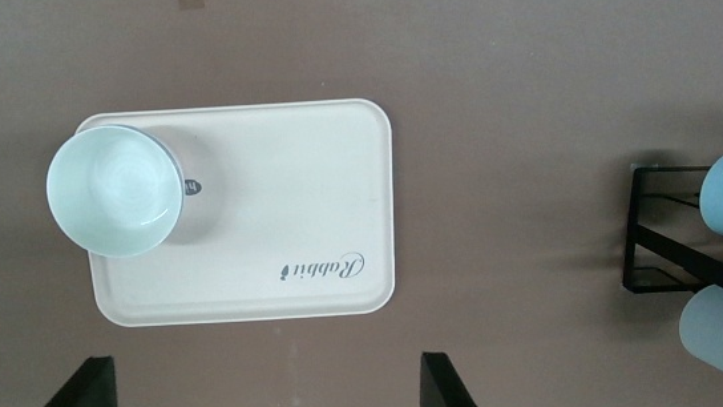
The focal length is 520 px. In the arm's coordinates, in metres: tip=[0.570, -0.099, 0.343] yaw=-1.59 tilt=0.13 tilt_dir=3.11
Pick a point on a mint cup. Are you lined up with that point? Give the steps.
Mint cup: at (114, 184)
Spot straight below the gripper: (292, 156)
Gap right in the picture ≈ -0.172 m
Gap up in the picture ≈ -0.020 m
Picture right, in the arm's axes = (cos(yaw), sin(yaw)) = (cos(-1.59), sin(-1.59)) = (-0.019, -1.000)
Picture up, in the arm's axes = (-sin(yaw), cos(yaw)) = (1.000, -0.019)
Move = gap right × picture right + gap up × picture up = -0.172 × (-0.019, -1.000) + (-0.020) × (1.000, -0.019) = (-0.017, 0.172) m
Goal = tip + move = (0.570, -0.099) + (-0.017, 0.172) = (0.553, 0.073) m
Length of the move = √((-0.017)² + 0.172²) = 0.173 m
Lined up (within 0.02 m)? 0.173 ≥ 0.02, so no
